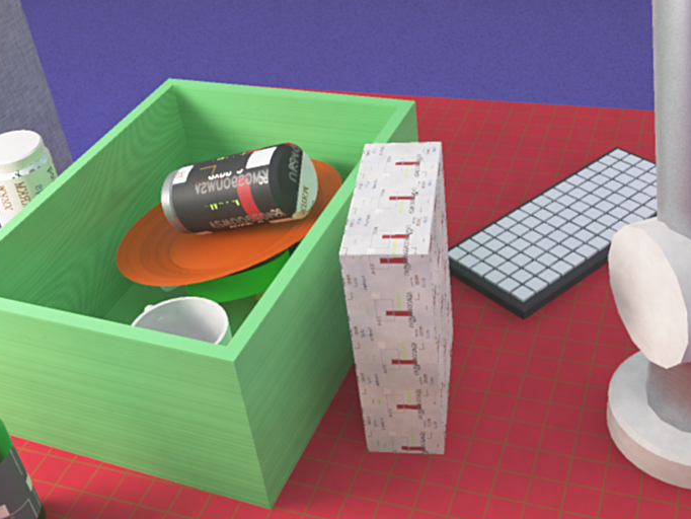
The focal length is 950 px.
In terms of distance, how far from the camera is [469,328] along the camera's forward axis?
0.94 m

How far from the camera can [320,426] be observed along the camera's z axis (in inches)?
33.98

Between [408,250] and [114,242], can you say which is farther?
[114,242]

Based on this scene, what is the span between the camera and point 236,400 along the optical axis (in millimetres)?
721

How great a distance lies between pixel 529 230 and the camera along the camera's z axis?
40.77 inches

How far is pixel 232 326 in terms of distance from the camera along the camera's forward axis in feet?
3.22

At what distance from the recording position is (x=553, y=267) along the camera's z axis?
97.9 cm

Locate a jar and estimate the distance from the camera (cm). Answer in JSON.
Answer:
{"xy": [240, 191], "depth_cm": 89.7}

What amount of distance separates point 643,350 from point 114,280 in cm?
56.6

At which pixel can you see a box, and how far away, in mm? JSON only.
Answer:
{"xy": [400, 296], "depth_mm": 718}

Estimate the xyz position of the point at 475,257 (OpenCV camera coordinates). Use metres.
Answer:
(0.138, -0.002, 1.011)

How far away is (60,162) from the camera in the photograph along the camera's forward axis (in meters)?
1.64

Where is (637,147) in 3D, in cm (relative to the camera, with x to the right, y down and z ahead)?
(36.0, -13.8, 117.1)

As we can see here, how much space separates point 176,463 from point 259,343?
15.8cm

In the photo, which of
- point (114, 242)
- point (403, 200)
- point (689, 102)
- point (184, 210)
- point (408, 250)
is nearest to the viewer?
point (689, 102)

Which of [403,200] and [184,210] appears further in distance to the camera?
[184,210]

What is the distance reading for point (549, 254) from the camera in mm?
996

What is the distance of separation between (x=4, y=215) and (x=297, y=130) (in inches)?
13.40

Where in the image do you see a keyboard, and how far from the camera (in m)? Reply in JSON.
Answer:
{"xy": [556, 233], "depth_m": 1.023}

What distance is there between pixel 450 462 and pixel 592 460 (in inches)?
4.64
